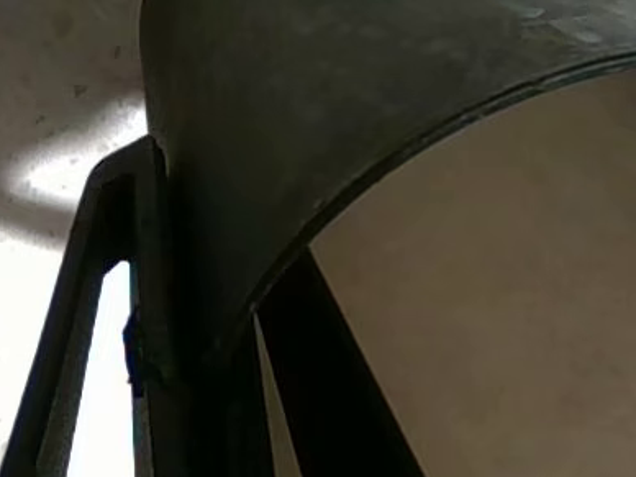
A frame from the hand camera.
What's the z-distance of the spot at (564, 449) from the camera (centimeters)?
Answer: 15.8 cm
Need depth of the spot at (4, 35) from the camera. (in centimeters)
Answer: 19.7 cm
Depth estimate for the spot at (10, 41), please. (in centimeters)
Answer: 19.8 cm
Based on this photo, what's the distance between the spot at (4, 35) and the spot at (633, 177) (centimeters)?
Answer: 11.4 cm
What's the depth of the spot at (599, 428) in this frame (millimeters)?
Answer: 157 mm
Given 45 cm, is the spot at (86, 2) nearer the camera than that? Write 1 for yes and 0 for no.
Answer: 1
